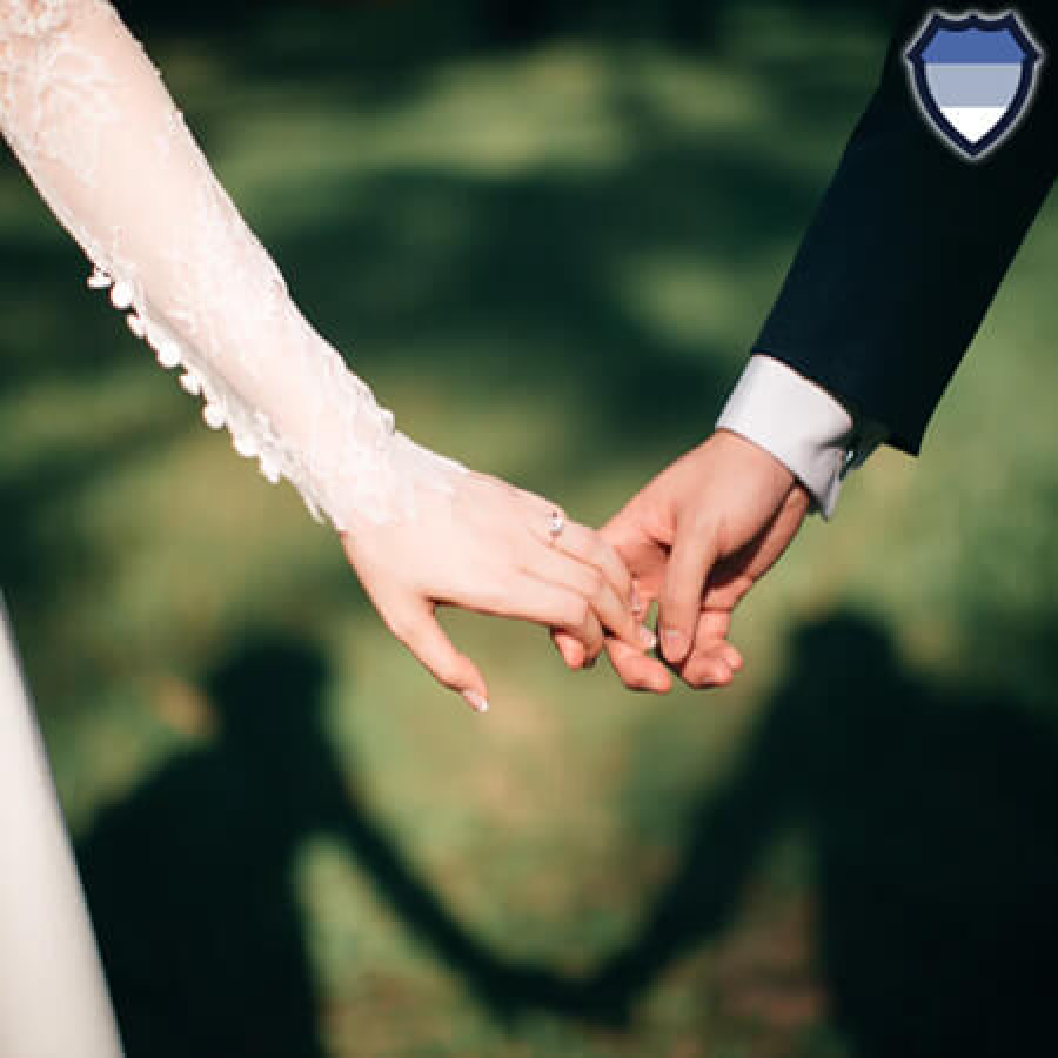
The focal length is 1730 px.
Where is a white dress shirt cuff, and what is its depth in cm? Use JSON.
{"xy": [800, 426], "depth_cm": 89.5}
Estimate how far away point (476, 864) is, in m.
1.087
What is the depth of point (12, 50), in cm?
70.5
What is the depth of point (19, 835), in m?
0.690
